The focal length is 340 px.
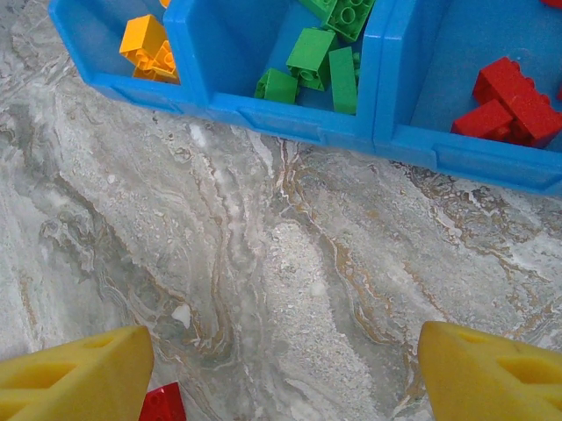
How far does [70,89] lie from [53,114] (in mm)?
40

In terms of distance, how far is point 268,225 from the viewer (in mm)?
304

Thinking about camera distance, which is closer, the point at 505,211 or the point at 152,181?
the point at 505,211

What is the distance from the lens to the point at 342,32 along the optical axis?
30.6cm

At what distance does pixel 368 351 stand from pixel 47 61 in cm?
55.3

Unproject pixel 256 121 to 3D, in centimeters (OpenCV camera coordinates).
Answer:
(-2.1, -7.4, 28.5)

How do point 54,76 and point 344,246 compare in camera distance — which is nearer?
point 344,246

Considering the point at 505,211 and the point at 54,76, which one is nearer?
the point at 505,211

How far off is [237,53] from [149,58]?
0.12 meters

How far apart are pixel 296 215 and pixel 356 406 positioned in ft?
0.50

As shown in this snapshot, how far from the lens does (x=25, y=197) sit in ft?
1.38

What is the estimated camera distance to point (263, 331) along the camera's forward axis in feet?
0.92

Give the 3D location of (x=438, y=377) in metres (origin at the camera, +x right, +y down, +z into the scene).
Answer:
(0.039, 0.041, 0.084)

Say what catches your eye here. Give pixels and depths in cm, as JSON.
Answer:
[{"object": "tray", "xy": [290, 124], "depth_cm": 26.9}]

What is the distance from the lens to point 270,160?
12.60 inches

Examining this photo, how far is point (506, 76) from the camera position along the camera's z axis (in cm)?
23.2

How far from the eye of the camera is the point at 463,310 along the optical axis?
0.782 feet

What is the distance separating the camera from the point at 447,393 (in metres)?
0.08
